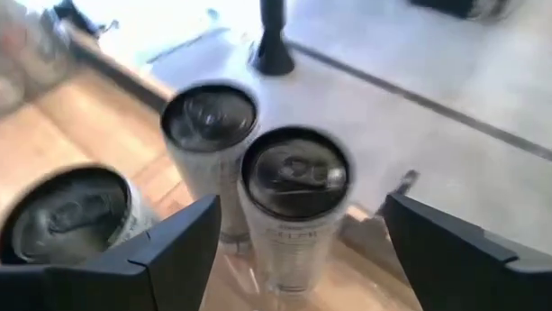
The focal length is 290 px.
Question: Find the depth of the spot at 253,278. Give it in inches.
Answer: about 10.2 in

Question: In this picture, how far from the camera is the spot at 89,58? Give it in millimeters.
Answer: about 455 mm

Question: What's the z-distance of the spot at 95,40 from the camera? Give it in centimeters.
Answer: about 47.5 cm

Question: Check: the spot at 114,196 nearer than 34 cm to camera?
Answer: yep

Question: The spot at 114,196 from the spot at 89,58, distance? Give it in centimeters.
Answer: about 42.0 cm

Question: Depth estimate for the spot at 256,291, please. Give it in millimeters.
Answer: about 252 mm

